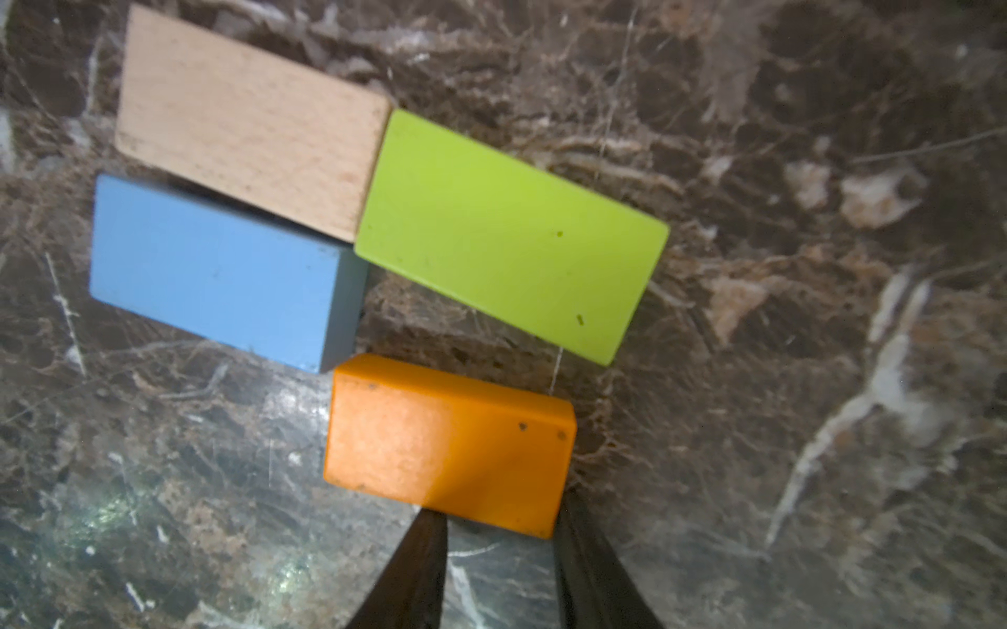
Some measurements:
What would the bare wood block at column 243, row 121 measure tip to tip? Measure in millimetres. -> 59
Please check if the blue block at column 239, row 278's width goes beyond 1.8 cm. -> yes
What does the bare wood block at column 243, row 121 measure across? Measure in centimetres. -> 2.9
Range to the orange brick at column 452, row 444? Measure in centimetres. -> 8.2
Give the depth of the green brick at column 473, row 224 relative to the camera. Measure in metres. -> 0.073
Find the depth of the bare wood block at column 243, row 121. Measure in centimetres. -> 7.5
